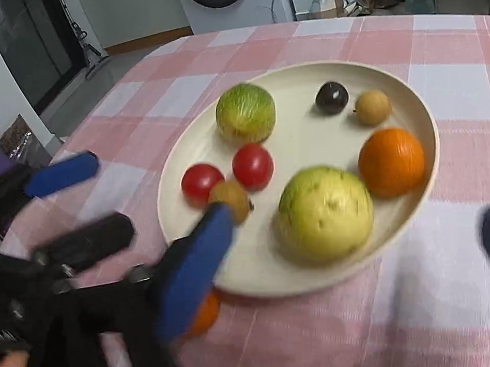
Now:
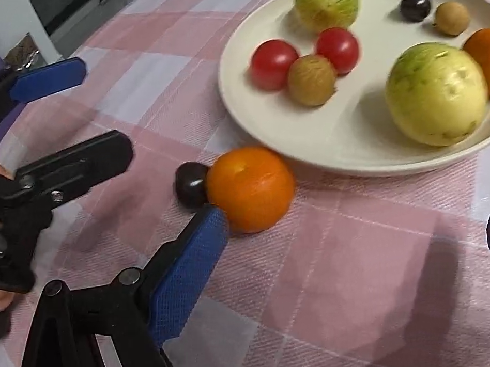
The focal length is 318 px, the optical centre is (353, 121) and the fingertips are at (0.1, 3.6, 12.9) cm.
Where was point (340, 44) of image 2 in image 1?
[252, 163]
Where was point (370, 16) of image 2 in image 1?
[291, 116]
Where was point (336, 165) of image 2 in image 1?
[243, 290]
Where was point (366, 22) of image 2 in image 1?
[287, 125]
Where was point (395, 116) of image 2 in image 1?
[289, 242]
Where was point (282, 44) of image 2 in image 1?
[205, 167]
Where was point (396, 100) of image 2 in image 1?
[285, 229]
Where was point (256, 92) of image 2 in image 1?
[191, 210]
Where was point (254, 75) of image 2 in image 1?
[186, 197]
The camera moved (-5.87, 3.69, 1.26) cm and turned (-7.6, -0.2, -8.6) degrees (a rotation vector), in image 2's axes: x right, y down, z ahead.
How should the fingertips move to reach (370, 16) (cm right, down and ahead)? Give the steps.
Same point in image 1: (291, 116)
Lens distortion: small
Corrected for the turn = (291, 116) rotated by (7.6, 0.2, 8.6) degrees = (296, 64)
Parallax in x = 296 − 370 = -74 px
Pixels from centre = 296 − 353 = -57 px
Depth = (focal length × move right − pixels from centre × move ahead) ÷ parallax = (318 × (-5.87) − (-57) × 1.26) ÷ (-74) = (-1866.66 − (-71.82)) ÷ (-74) = -1794.84 ÷ (-74) = 24.3 cm
Right of the camera ≈ 1.3 cm
Down from the camera ≈ -8.4 cm
Offset = (right, down, depth) − fingertips = (1.3, -8.4, 24.3) − (0.1, 3.6, 12.9) = (1.2, -12.0, 11.4) cm
Between the fingers? no
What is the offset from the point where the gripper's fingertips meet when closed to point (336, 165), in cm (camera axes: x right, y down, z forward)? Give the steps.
Same point in image 1: (243, 290)
Lens distortion: too large to triangulate
Depth by eye ≈ 13.3 cm
Right of the camera = (x − centre x) × depth ÷ focal length = (336 − 353) × 13.3 ÷ 318 = -0.7 cm
Down from the camera = (y − centre y) × depth ÷ focal length = (165 − 121) × 13.3 ÷ 318 = 1.8 cm
Offset = (right, down, depth) − fingertips = (-0.7, 1.8, 13.3) − (0.1, 3.6, 12.9) = (-0.8, -1.8, 0.4) cm
Between the fingers? maybe
